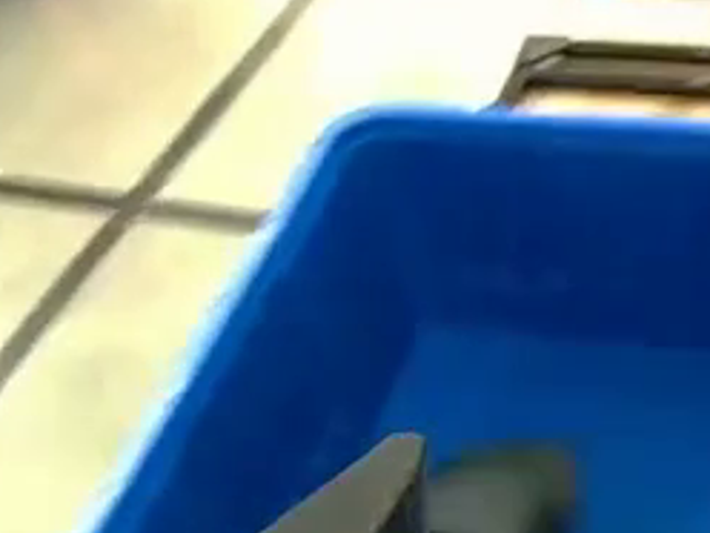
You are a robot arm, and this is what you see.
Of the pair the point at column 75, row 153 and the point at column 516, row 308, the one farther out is the point at column 75, row 153.
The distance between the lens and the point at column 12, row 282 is 2.42 m.
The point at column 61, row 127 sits 2.86 m from the camera.
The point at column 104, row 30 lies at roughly 3.21 m from the camera.
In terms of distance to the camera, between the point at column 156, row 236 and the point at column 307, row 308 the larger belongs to the point at column 156, row 236.
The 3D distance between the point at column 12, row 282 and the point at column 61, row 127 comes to 0.63 m.
